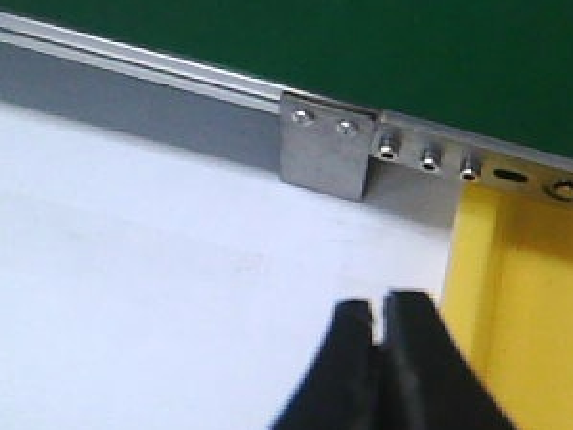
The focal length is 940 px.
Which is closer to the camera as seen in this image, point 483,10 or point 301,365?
point 483,10

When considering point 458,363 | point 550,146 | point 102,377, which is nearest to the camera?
point 458,363

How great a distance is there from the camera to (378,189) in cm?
37.3

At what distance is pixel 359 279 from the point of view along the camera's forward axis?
35.8 cm

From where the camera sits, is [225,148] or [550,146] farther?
[225,148]

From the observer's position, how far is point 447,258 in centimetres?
33.2

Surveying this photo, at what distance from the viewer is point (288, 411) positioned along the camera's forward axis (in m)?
0.091

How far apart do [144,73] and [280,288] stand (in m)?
0.094

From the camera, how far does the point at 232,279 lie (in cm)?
35.8

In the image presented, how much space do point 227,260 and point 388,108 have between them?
9.2 cm

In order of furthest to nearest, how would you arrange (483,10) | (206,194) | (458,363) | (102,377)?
(206,194) > (102,377) > (483,10) > (458,363)

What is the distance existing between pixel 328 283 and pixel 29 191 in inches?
4.67

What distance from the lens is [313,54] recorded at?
31.5cm

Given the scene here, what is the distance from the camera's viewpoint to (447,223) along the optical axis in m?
0.367

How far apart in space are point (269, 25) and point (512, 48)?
0.084 meters

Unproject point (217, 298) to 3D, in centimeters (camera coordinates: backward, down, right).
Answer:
(-35.5, 3.0, -2.5)

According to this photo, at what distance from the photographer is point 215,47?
31.6 cm

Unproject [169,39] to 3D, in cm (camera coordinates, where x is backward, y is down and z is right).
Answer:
(-31.7, -5.9, -3.9)

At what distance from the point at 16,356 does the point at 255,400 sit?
3.31 inches

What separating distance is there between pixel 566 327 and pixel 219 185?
0.142m

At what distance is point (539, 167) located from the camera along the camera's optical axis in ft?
0.986

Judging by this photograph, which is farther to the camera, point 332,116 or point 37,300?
point 37,300

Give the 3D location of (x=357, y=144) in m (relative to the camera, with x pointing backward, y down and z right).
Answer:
(-0.323, -0.024, 0.024)
